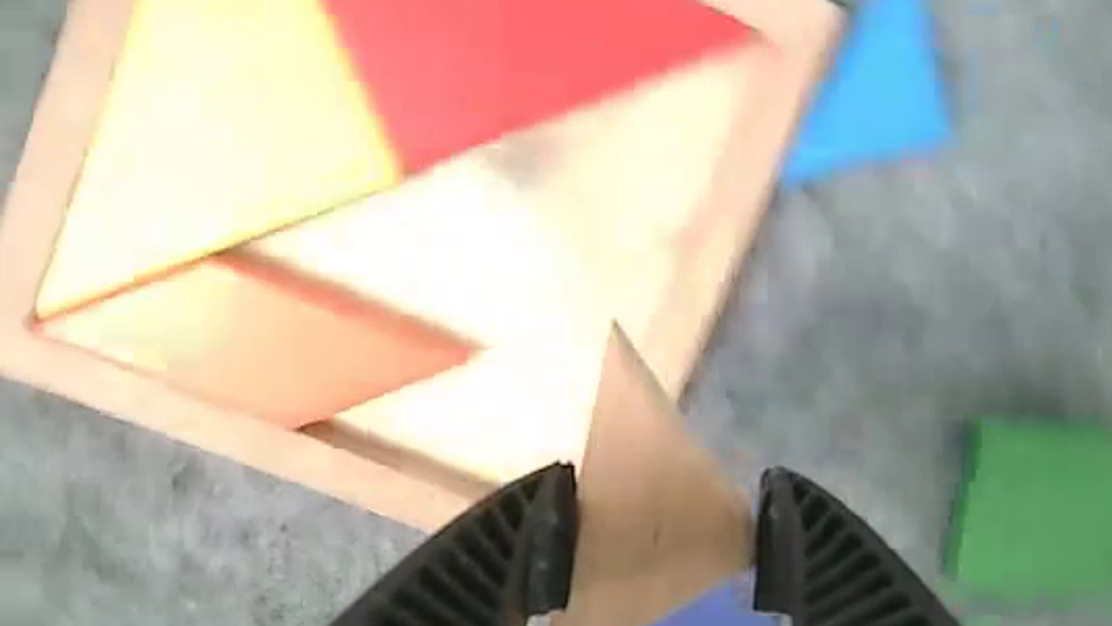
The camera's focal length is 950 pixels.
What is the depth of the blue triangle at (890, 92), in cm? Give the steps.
Physical size: about 2.4 cm
Edges: (832, 65), (947, 120)
Size in pixels = sqrt((947 - 832)^2 + (120 - 65)^2) = 127 px
Depth = focal length * physical size / size in pixels = 950 * 2.4 / 127 = 18.0 cm
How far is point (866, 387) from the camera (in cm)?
19.6
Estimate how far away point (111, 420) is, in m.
0.182
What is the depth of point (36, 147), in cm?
16.3
